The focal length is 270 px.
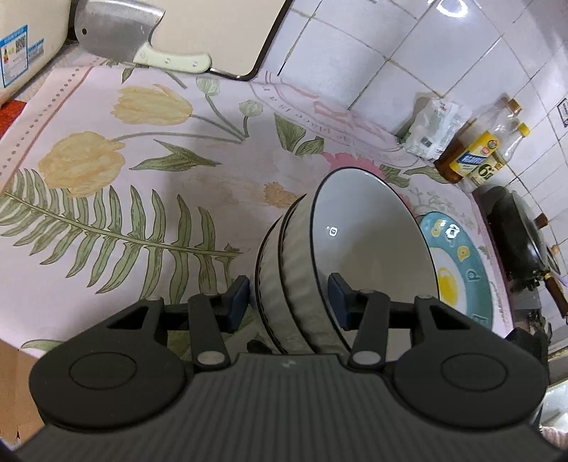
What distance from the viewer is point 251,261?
0.23 meters

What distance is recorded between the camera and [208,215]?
0.759 feet

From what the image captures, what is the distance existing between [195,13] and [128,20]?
100 millimetres

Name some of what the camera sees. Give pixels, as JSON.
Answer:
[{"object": "bowls", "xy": [302, 270]}]

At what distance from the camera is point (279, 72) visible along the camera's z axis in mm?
409

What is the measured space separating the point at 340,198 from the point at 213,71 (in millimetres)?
298

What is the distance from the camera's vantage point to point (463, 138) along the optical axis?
0.48m

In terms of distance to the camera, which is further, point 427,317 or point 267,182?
point 267,182

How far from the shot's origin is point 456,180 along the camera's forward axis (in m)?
0.53

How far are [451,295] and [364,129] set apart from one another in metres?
0.32

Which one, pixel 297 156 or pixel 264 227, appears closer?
pixel 264 227

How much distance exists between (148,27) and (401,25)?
387mm

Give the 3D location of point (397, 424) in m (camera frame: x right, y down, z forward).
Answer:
(0.022, 0.041, 0.038)

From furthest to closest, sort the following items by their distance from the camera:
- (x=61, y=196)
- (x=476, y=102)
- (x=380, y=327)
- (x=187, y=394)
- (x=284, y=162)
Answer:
1. (x=476, y=102)
2. (x=284, y=162)
3. (x=61, y=196)
4. (x=380, y=327)
5. (x=187, y=394)

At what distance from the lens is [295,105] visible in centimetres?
38.5

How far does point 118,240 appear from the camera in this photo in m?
0.18

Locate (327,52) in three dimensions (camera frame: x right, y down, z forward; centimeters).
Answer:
(6.9, -27.7, 37.5)

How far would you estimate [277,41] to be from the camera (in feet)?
1.18
